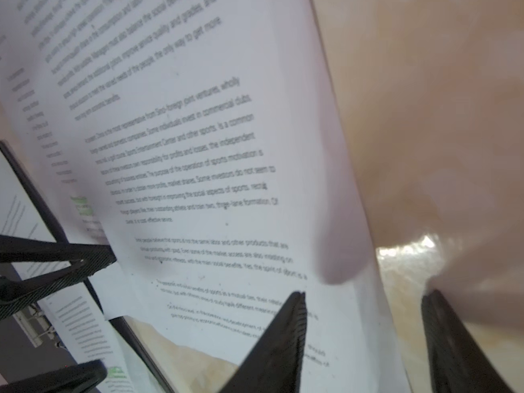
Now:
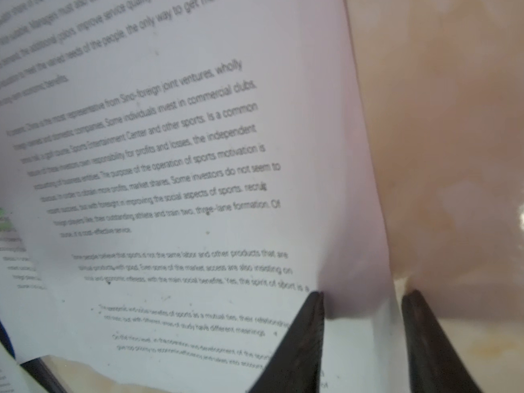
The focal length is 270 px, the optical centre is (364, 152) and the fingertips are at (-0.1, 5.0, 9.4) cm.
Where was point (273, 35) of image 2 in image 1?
[260, 54]
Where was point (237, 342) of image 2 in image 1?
[257, 319]
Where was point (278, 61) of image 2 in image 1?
[266, 76]
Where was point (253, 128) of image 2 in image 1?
[252, 135]
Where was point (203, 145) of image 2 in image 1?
[217, 150]
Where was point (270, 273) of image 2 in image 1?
[276, 261]
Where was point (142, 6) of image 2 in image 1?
[164, 36]
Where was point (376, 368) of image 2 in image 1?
[367, 357]
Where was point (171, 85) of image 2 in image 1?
[189, 100]
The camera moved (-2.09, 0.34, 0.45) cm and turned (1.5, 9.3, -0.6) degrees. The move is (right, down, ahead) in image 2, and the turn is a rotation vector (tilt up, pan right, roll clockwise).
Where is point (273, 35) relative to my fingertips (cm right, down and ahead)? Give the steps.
Same point in image 1: (260, 54)
Lens distortion: small
Without the rotation = (260, 54) rotated by (-1.5, -9.3, 0.6) degrees = (208, 53)
Disparity in x = 208 − 273 = -65 px
Pixels from centre = 208 − 364 = -156 px
Depth = (focal length × move right − pixels from centre × move ahead) / disparity = (270 × (-2.09) − (-156) × 0.45) / (-65) = (-564.3 − (-70.2)) / (-65) = -494.1 / (-65) = 7.6 cm
Right of the camera ≈ -2.6 cm
Down from the camera ≈ -3.1 cm
Offset = (right, down, depth) − fingertips = (-2.6, -3.1, 7.6) − (-0.1, 5.0, 9.4) = (-2.5, -8.1, -1.8) cm
Between the fingers? no
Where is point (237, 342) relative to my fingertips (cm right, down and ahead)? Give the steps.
Same point in image 1: (257, 319)
Lens distortion: small
Without the rotation = (257, 319) rotated by (-1.5, -9.3, 0.6) degrees = (198, 342)
Disparity in x = 198 − 237 = -39 px
Pixels from centre = 198 − 364 = -166 px
Depth = (focal length × move right − pixels from centre × move ahead) / disparity = (270 × (-2.09) − (-166) × 0.45) / (-39) = (-564.3 − (-74.7)) / (-39) = -489.6 / (-39) = 12.6 cm
Right of the camera ≈ -5.9 cm
Down from the camera ≈ 8.3 cm
Offset = (right, down, depth) − fingertips = (-5.9, 8.3, 12.6) − (-0.1, 5.0, 9.4) = (-5.8, 3.3, 3.2) cm
Between the fingers? no
